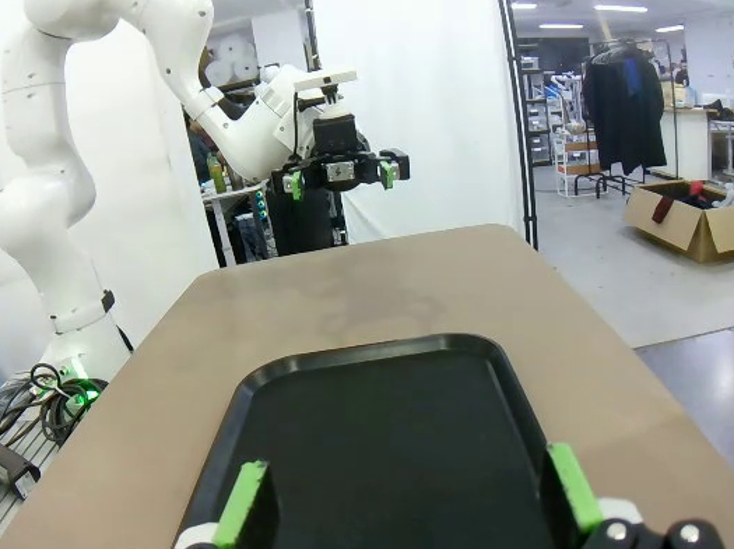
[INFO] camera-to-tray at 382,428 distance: 0.406 metres
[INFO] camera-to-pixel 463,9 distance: 2.093 metres
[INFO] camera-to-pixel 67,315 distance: 0.695 metres
